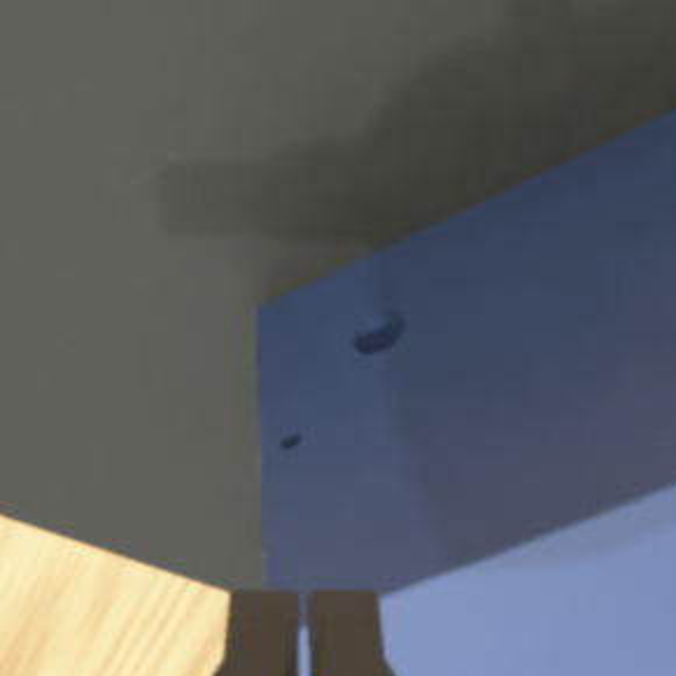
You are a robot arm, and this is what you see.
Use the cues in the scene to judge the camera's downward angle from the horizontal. 52 degrees
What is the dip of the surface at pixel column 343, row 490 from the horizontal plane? 90 degrees
